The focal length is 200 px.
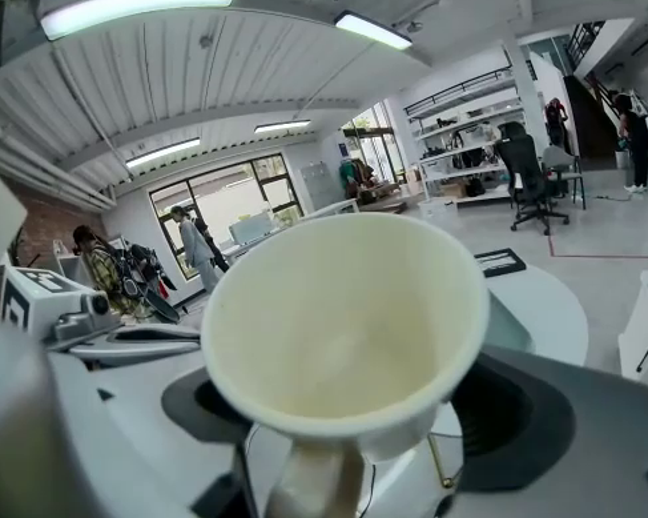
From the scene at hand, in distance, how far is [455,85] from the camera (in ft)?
17.093

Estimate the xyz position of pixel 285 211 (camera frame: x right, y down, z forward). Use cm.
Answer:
(-110.9, -134.6, 560.7)

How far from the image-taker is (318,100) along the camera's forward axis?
3.446 meters

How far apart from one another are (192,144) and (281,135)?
2818 millimetres

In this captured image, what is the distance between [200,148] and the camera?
373.7cm

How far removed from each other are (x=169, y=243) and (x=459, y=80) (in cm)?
1102.7

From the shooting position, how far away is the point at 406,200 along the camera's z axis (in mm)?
4454

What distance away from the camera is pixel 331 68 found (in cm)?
243.4

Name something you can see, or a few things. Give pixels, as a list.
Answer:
- cup [346,318]

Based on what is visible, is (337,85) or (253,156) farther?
(253,156)

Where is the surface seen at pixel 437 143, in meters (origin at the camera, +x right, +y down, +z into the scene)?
(2.176, -2.271, 3.185)

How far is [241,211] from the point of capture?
4.986 meters

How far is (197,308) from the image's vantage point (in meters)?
3.493

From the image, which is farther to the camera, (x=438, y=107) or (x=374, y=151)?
(x=374, y=151)

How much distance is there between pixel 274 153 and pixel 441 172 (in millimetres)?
4347

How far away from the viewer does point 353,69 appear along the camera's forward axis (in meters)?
2.561

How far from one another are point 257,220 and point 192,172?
3446 mm

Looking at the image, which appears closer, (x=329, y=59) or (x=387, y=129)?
(x=329, y=59)
